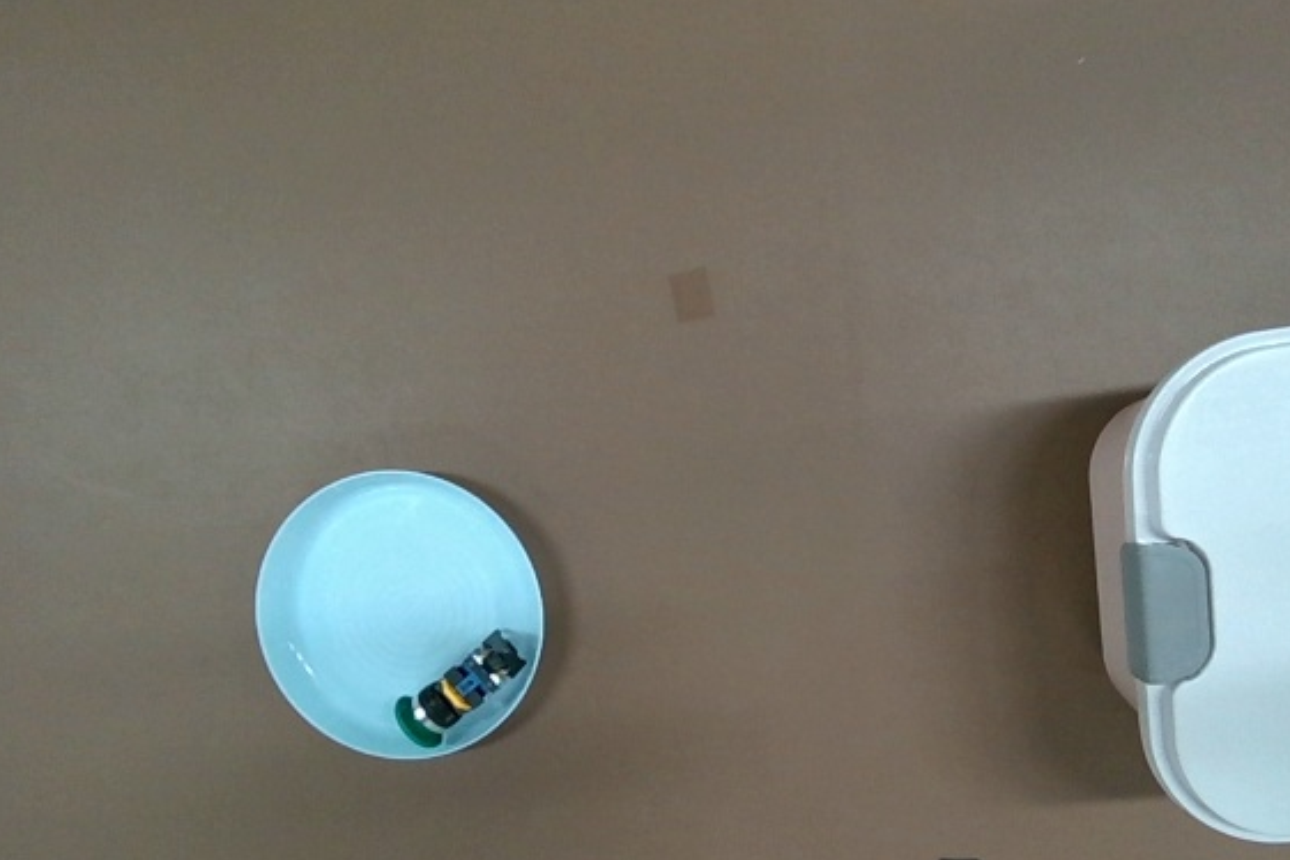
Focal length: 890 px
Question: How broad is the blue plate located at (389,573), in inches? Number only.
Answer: 7.3

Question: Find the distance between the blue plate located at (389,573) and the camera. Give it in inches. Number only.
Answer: 22.5

